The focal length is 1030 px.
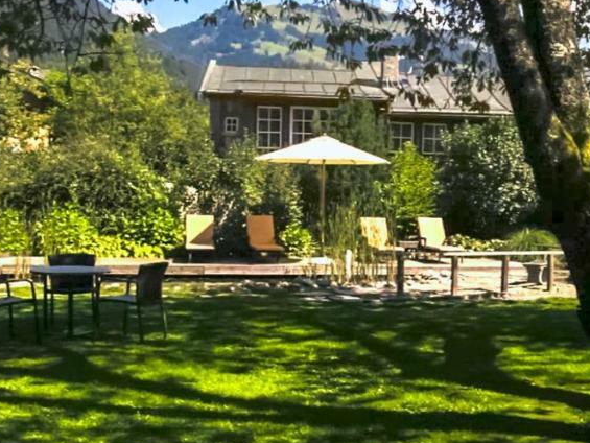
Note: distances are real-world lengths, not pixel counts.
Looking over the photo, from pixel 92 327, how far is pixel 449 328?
12.2 feet

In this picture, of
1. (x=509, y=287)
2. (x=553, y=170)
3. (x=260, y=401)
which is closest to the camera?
(x=553, y=170)

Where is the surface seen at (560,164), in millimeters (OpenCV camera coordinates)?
(1416, -306, 5392)

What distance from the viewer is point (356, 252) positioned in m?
15.7

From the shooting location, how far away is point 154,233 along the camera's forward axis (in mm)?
19736

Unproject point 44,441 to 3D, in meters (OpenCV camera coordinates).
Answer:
(-1.44, 1.27, 6.16)

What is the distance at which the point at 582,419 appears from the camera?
656cm

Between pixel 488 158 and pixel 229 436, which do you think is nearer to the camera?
pixel 229 436

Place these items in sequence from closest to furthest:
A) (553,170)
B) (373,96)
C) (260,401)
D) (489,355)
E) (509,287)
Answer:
1. (553,170)
2. (260,401)
3. (489,355)
4. (509,287)
5. (373,96)

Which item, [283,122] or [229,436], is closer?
[229,436]

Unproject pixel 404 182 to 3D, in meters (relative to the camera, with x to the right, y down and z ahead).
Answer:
(2.43, -0.87, 22.74)

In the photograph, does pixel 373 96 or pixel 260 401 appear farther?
pixel 373 96

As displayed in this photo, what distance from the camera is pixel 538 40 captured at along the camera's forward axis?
229 inches

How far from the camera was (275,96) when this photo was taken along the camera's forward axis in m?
31.4

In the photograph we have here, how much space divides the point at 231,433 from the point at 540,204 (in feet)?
7.85

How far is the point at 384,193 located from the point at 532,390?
15038mm

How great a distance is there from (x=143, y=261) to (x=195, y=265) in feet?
8.08

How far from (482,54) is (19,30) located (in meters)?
4.13

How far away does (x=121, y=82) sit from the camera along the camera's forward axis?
44618mm

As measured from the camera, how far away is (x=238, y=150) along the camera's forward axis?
21.0 m

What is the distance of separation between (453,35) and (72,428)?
19.4 ft

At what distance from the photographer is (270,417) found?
6771 mm

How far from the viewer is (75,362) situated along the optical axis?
886 centimetres
